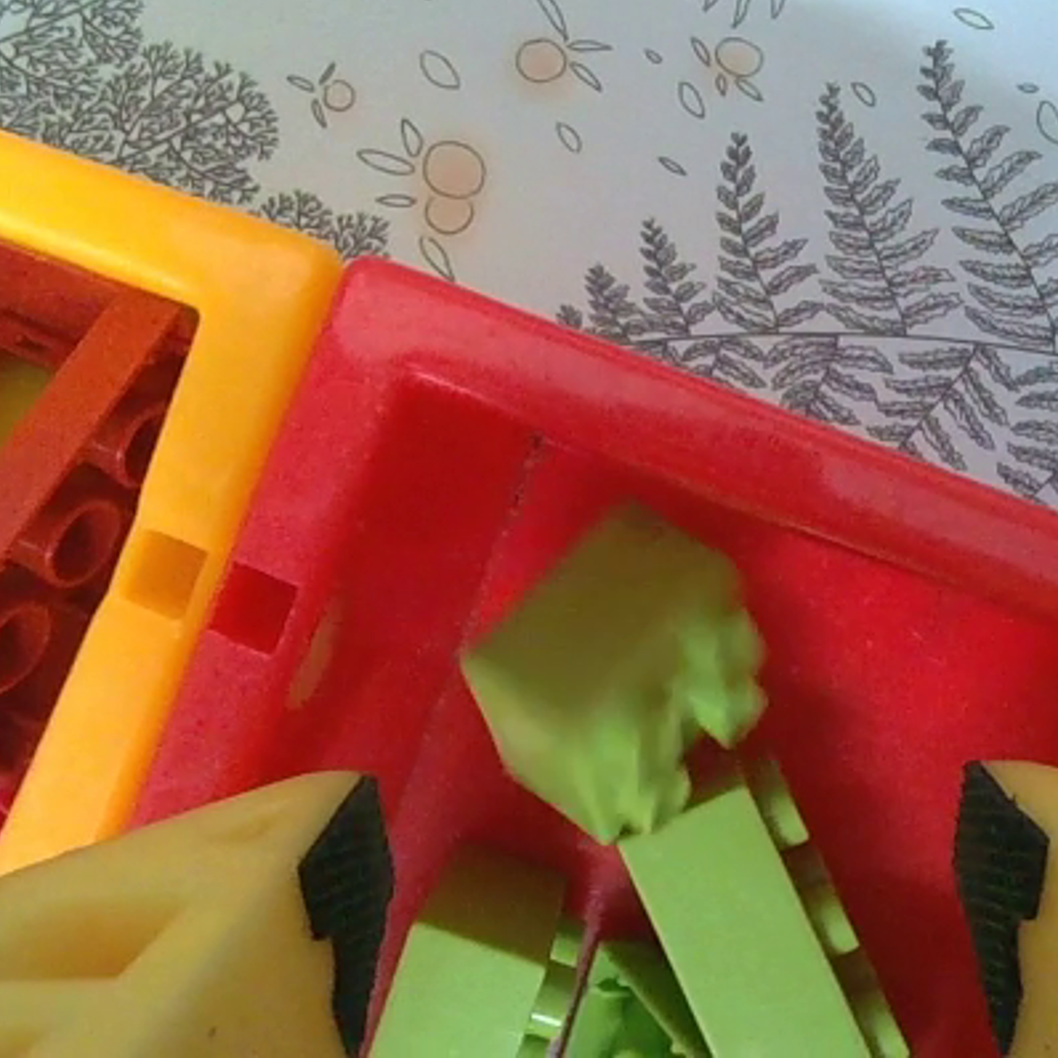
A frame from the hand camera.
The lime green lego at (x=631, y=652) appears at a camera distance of 0.139 meters.
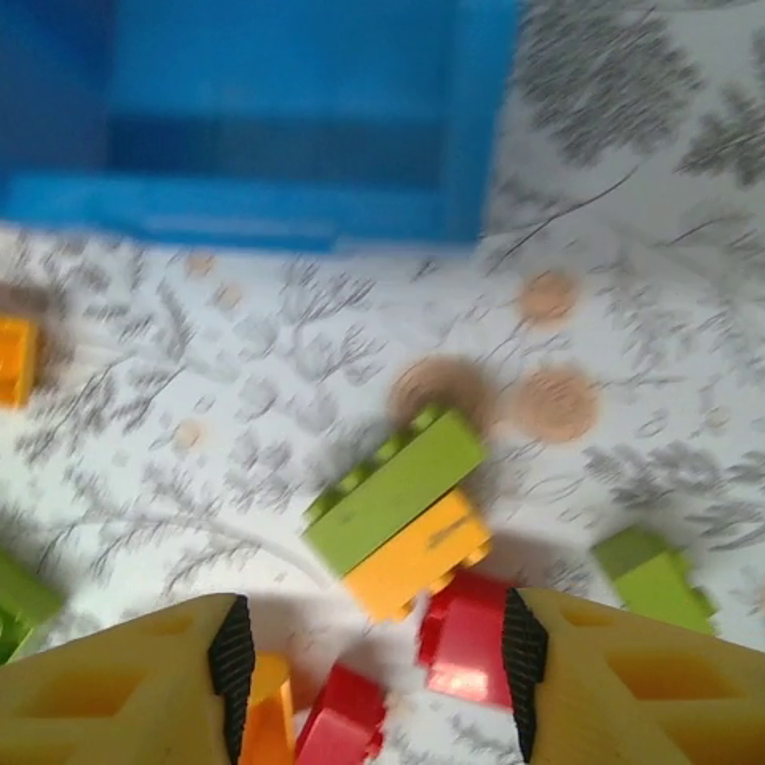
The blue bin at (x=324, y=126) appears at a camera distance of 0.226 meters.
